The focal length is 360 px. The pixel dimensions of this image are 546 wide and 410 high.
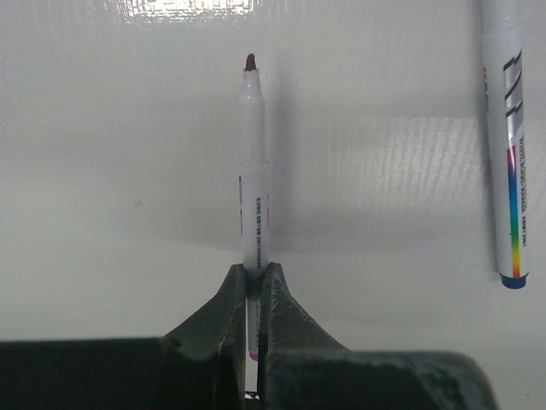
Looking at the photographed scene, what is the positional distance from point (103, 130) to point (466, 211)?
0.471ft

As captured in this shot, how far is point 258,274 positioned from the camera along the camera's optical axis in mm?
129

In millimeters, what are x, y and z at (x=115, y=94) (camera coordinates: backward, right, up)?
(-132, -57, 40)

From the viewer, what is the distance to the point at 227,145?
136 millimetres

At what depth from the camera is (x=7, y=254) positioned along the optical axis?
0.18 meters

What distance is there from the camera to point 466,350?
0.17 meters

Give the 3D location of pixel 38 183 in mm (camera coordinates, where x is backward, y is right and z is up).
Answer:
(-157, -102, 9)

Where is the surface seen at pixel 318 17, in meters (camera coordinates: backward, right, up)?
(-0.111, 0.014, 0.058)

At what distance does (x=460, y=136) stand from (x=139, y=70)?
0.11 m

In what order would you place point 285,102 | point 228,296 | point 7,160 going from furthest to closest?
point 7,160 → point 285,102 → point 228,296

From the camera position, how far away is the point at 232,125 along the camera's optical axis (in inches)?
5.21

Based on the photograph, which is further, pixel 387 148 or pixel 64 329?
pixel 64 329

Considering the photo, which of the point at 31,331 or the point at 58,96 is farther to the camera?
the point at 31,331

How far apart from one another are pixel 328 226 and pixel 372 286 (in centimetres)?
3.7

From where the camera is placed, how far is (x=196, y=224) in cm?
15.6

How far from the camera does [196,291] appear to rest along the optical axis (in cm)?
17.7

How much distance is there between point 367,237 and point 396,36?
0.08 metres

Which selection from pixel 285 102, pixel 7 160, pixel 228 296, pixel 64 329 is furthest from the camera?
pixel 64 329

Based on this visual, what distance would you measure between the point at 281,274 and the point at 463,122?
0.08 metres

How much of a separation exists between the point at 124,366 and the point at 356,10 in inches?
4.46

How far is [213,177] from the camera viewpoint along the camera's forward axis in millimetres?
144

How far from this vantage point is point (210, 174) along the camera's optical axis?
0.14 m
